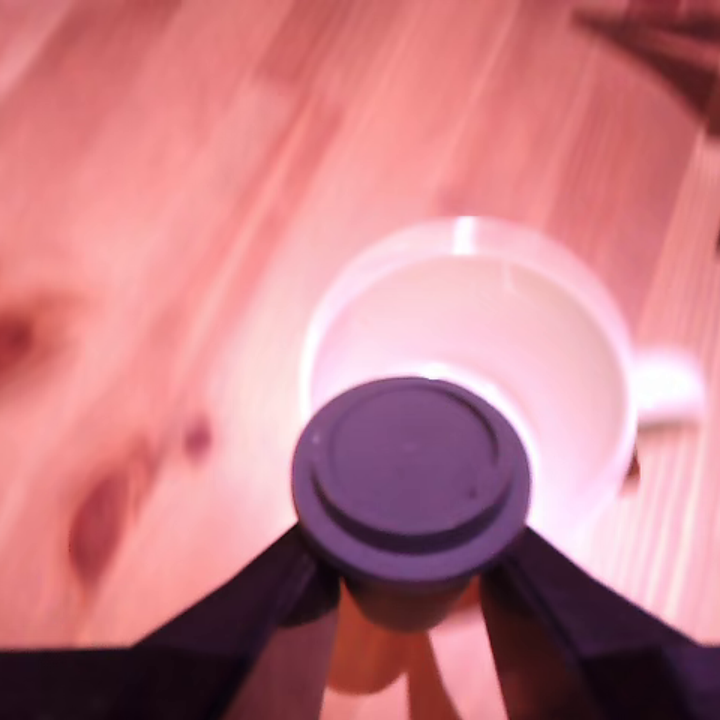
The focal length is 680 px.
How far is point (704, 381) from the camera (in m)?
0.25
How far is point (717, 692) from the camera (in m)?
0.05
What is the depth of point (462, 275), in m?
0.19
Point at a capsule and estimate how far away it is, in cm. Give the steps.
Pixel: (411, 483)
Opposite edges: (318, 411), (490, 566)
Size in the image = sqrt((490 - 318)**2 + (566 - 411)**2) = 232 px
True size ~ 3.0 cm
Depth = focal length * true size / size in the image = 680 * 3.0 / 232 = 8.8 cm
